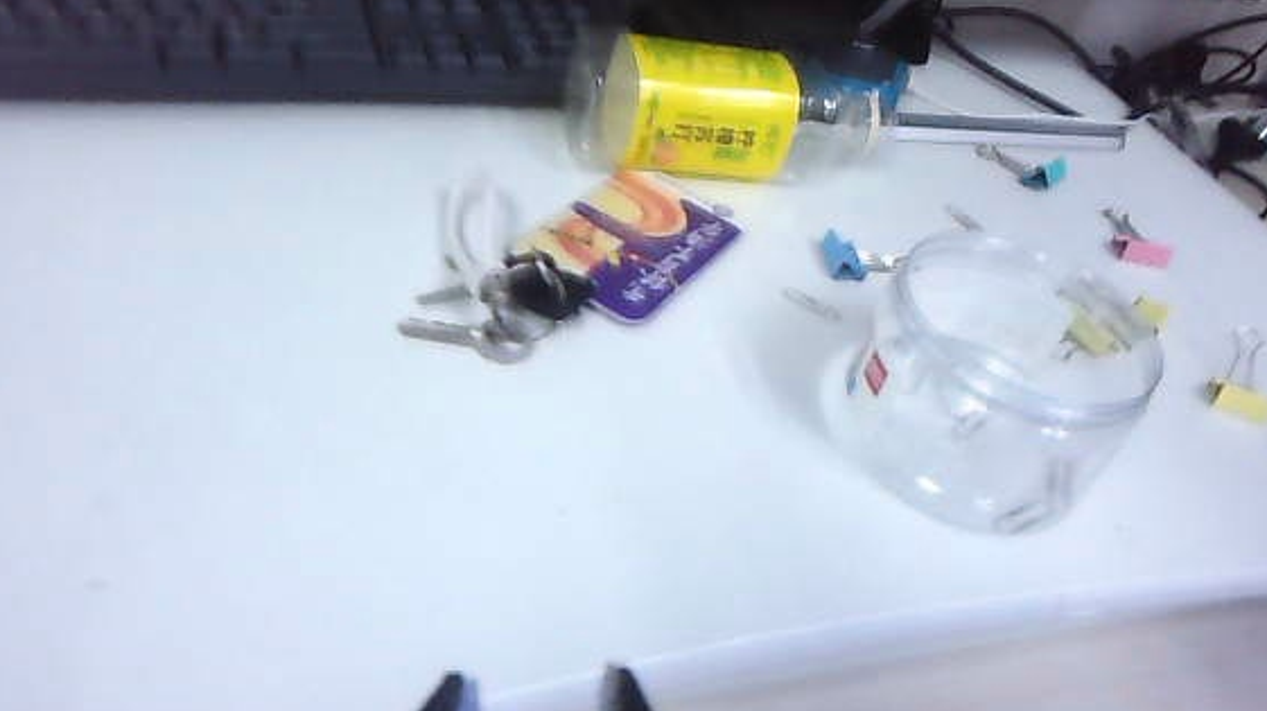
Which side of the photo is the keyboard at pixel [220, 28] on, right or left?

Left.

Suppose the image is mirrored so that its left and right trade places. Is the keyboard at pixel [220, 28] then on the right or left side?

Right.

